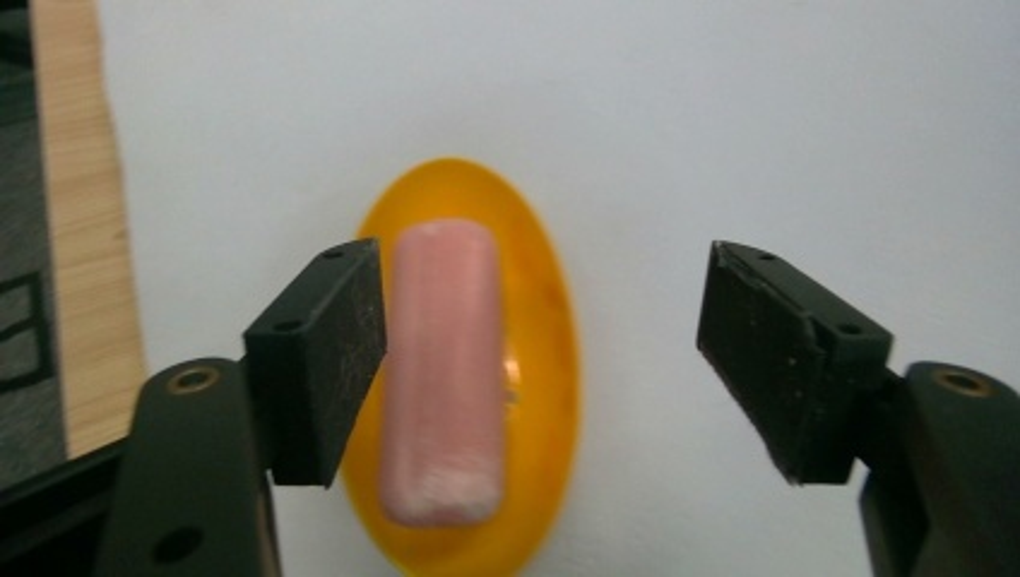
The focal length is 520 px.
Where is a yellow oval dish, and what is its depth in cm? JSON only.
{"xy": [448, 188], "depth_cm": 17.4}
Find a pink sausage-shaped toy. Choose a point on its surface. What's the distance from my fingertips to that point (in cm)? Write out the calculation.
Where the fingertips would meet: pixel (533, 266), depth ≈ 10.8 cm
Pink sausage-shaped toy: pixel (441, 474), depth ≈ 12.2 cm
Ahead = object depth - fingertip depth = 12.2 - 10.8 = 1.4 cm
Right of the fingertips ≈ -2.1 cm
Down from the fingertips ≈ 4.8 cm
Distance = sqrt(ahead^2 + right^2 + down^2) = sqrt(1.4^2 + (-2.1)^2 + 4.8^2) = 5.4 cm
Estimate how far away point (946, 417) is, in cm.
6.3
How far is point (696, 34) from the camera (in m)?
0.276
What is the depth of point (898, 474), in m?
0.067
